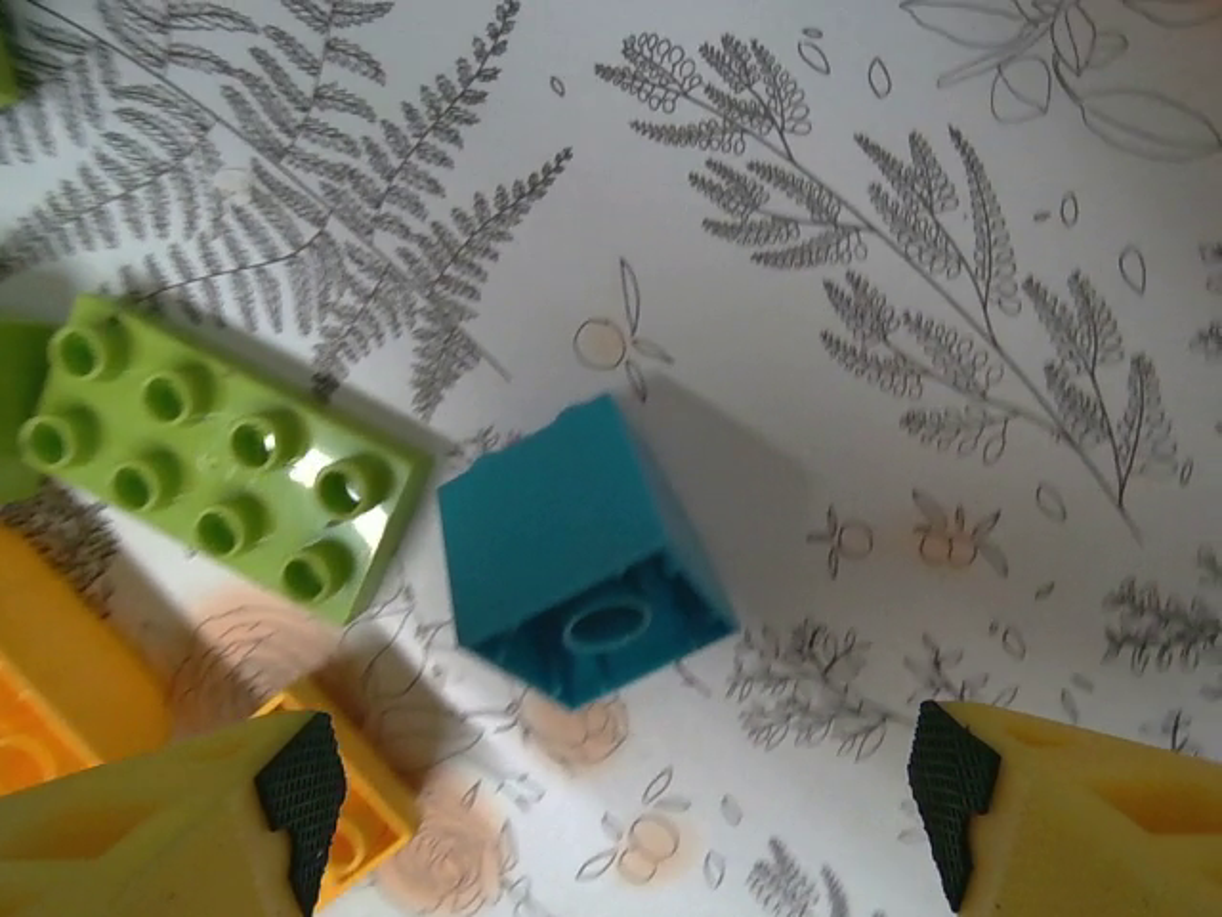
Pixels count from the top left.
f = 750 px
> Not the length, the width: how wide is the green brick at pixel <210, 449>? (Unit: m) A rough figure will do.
Around 0.03 m.
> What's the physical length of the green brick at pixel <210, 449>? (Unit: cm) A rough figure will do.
Around 7 cm.
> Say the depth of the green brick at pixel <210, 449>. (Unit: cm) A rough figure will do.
Around 12 cm.
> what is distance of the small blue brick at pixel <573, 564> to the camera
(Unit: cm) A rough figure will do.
Around 10 cm.
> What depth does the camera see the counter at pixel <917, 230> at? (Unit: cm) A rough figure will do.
Around 11 cm.
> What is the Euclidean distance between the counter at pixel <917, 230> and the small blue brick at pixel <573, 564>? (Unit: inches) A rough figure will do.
Around 3 in.
